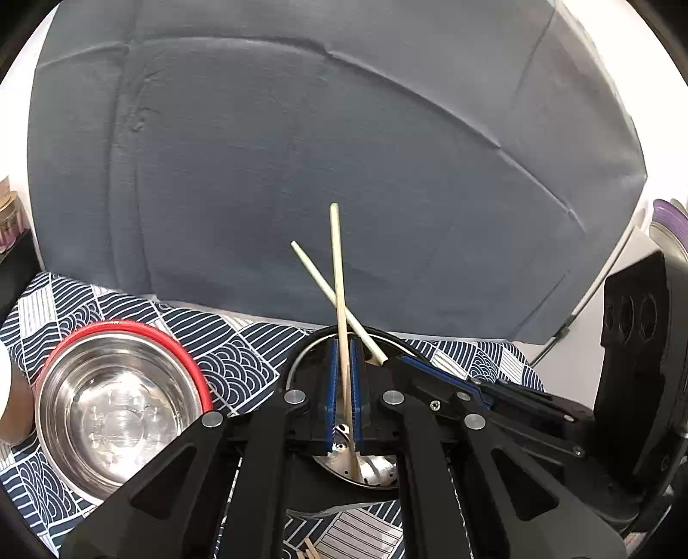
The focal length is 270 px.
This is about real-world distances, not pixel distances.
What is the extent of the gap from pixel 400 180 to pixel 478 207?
0.112 metres

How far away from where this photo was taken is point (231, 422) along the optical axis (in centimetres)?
6.8

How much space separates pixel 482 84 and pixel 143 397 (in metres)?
0.446

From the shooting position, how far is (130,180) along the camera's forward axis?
18.9 centimetres

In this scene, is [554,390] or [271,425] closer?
[271,425]

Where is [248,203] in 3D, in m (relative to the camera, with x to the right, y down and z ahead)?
(-0.091, -0.074, 0.237)

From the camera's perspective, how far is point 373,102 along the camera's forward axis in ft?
0.633

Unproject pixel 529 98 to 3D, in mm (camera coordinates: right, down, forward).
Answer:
(216, -210, 193)

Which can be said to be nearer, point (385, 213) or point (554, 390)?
point (385, 213)

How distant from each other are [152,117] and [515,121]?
14.67 inches

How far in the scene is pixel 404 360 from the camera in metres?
0.132

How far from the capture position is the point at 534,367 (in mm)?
669

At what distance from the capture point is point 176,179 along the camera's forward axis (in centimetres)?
20.3

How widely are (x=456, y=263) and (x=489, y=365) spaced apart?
24.6cm

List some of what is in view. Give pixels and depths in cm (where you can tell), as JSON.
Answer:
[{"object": "grey sheet", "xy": [301, 151], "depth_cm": 21.3}, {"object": "round perforated steel utensil holder", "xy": [370, 473]}, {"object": "wooden chopstick", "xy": [339, 275]}]

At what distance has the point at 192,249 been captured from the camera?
0.255 meters

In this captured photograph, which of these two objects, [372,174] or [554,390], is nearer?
[372,174]

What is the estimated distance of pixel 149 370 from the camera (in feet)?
0.601
